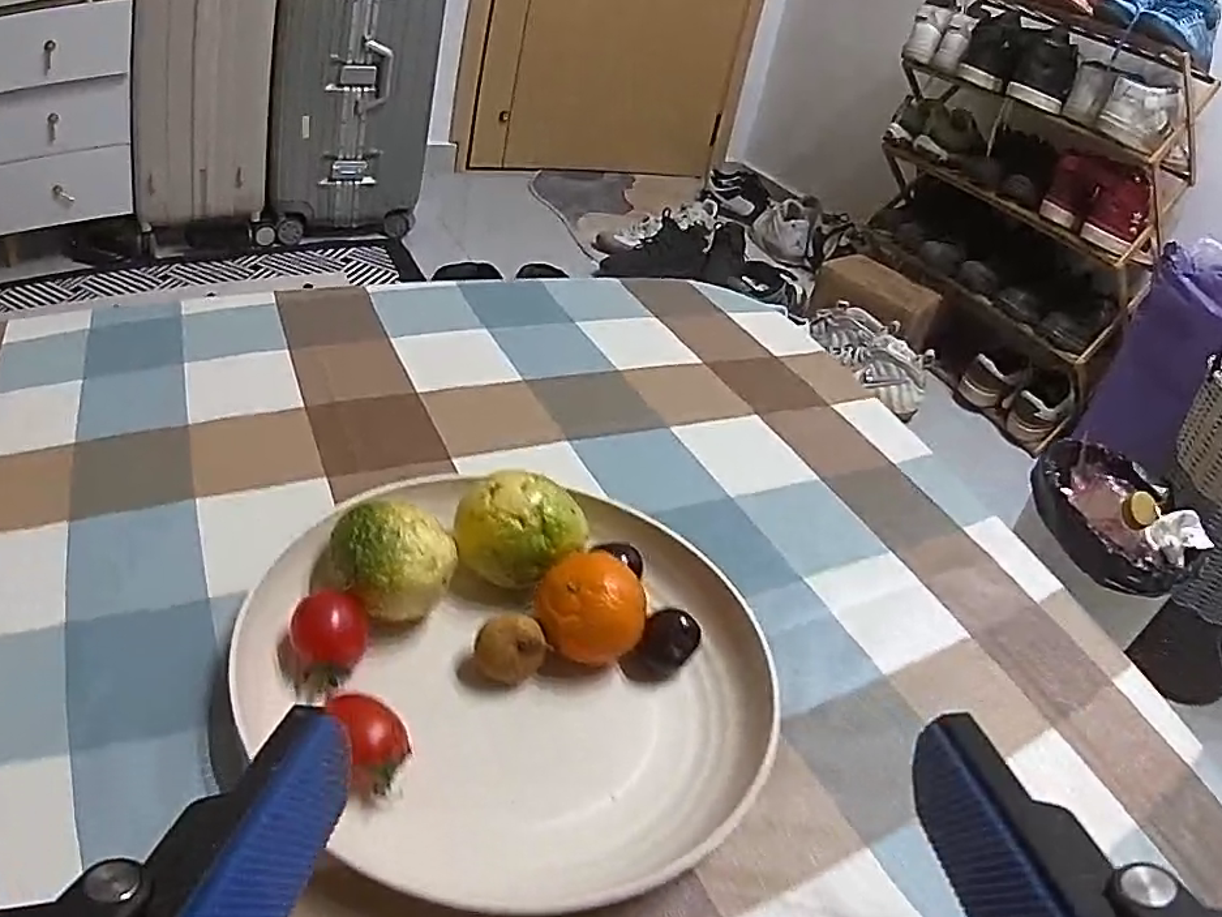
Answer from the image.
If the arm must stay on the far side of the red tomato at (378, 741) from the orange at (588, 600), which side of the red tomato at (378, 741) should it be on, left or right?
(A) right
(B) left
B
Is it untrue that the red tomato at (378, 741) is not right of the orange at (588, 600)?
(A) no
(B) yes
A
